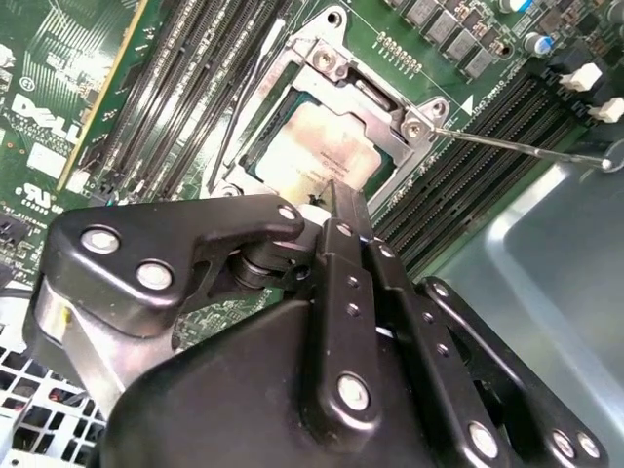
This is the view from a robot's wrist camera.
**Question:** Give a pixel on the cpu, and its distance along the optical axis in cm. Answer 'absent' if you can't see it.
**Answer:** column 310, row 146, 16 centimeters

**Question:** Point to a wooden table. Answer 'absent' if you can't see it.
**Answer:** absent

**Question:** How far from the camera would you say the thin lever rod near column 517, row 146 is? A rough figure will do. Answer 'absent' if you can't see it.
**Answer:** Its depth is about 12 centimeters.

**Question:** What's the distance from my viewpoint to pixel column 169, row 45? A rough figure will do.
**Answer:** Close to 14 centimeters.

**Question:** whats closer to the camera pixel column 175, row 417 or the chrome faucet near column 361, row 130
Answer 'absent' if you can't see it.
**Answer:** absent

